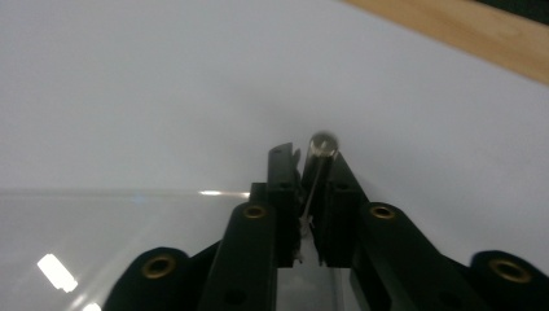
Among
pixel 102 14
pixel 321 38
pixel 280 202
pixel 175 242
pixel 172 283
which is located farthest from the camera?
pixel 102 14

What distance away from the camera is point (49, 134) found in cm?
14.9

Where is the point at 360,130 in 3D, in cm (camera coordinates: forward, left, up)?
(14.6, -4.5, 1.3)

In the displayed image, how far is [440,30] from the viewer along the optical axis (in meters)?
0.210

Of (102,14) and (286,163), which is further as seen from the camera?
(102,14)

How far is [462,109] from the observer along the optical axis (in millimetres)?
150

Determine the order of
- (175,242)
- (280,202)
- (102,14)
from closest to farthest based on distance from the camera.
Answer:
(280,202), (175,242), (102,14)

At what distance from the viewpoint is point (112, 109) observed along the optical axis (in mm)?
157

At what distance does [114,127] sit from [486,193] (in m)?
0.187

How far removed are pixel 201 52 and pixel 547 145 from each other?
195mm

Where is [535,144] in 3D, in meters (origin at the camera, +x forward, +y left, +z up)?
(0.139, -0.130, 0.005)

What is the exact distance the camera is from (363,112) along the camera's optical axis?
15.1 centimetres

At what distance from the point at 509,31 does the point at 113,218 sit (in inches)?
11.26

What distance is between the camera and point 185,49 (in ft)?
0.589

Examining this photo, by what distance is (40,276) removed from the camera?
0.372 feet

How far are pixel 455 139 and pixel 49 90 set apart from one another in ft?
0.747

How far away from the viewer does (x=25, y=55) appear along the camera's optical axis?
0.181 meters

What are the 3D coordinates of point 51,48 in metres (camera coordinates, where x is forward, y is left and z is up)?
(0.184, 0.147, 0.070)

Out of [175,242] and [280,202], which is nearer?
[280,202]

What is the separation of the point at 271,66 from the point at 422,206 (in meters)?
0.111

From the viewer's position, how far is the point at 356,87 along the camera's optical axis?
0.524 ft

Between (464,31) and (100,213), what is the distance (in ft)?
0.863

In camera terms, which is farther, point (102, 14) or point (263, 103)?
point (102, 14)
